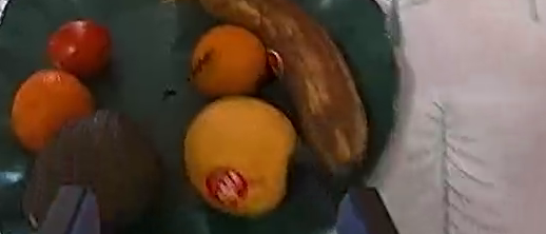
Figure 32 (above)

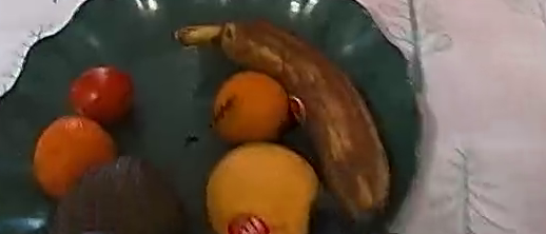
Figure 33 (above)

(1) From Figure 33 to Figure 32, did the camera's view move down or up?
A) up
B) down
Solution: B
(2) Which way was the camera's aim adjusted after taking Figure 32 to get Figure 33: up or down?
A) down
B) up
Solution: B
